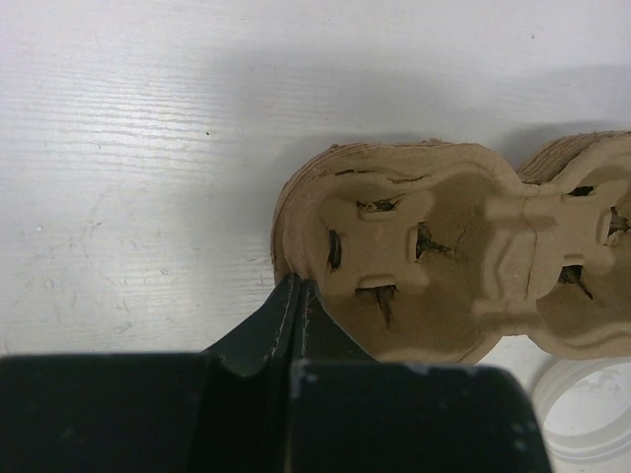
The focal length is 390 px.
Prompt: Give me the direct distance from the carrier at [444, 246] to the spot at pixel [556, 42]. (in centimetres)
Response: Somewhere around 12.3cm.

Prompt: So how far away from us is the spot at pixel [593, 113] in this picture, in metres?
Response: 0.215m or so.

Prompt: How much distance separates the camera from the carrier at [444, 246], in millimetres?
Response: The depth is 189mm.

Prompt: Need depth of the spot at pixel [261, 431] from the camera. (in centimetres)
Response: Its depth is about 5.7cm.

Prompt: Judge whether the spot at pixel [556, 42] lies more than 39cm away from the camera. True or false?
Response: False.

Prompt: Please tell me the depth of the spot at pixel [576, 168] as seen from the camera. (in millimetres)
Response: Around 154mm.

